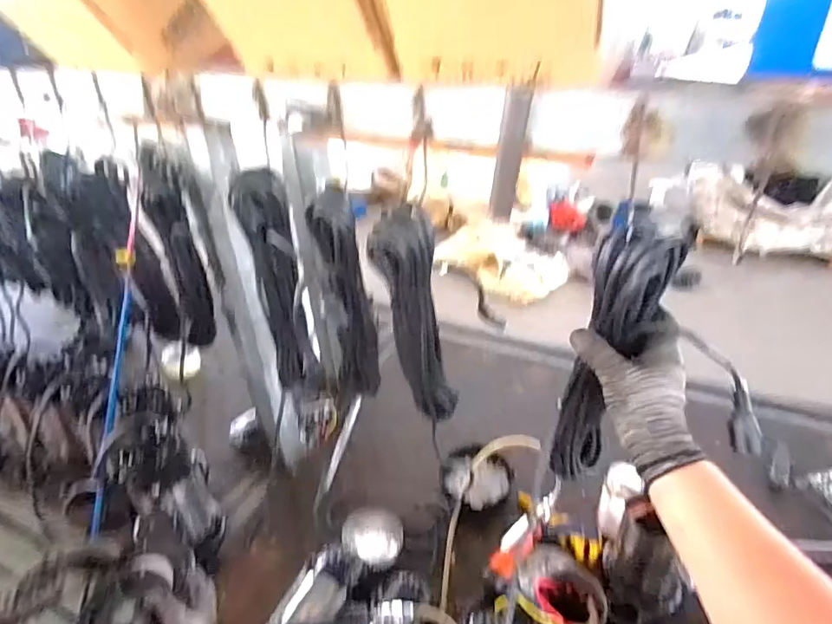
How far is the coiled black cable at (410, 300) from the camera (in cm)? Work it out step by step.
Edge pixels: (402, 204), (433, 421)
Actual size ≈ 27.9 cm
Apparent size = √((433 - 402)² + (421 - 204)²) = 219 px
Focal length ≈ 490 px
Depth = focal length × actual size / apparent size = 490 × 27.9 / 219 = 62.4 cm
